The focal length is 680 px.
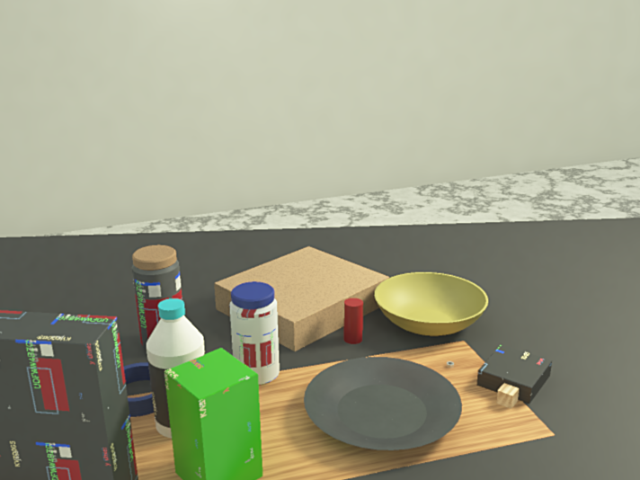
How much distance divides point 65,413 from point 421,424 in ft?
1.395

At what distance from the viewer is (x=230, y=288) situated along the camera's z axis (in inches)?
43.89

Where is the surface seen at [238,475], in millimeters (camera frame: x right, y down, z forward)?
(-89, 259, 748)

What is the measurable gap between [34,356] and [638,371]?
794 millimetres

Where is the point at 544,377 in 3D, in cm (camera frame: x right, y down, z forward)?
(30.5, 18.8, 93.5)

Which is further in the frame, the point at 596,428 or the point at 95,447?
the point at 596,428

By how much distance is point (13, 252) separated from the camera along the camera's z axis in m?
1.391

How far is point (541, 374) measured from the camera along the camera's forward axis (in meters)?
0.920

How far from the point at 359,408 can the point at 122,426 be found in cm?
31.3

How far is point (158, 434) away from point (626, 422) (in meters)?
0.585

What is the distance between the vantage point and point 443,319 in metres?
1.107

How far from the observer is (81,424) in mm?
670

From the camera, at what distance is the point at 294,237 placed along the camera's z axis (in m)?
1.453

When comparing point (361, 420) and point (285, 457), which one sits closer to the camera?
point (285, 457)

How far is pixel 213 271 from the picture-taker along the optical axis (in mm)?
1298

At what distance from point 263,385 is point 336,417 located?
0.128m

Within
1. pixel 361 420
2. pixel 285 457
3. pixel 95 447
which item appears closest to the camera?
pixel 95 447

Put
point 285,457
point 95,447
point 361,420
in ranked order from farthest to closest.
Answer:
1. point 361,420
2. point 285,457
3. point 95,447

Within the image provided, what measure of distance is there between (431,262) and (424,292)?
178mm

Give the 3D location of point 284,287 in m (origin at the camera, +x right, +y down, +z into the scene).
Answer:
(-0.058, 0.077, 1.117)

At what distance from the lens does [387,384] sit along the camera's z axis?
3.074ft

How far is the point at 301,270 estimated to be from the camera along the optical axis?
117.8 centimetres
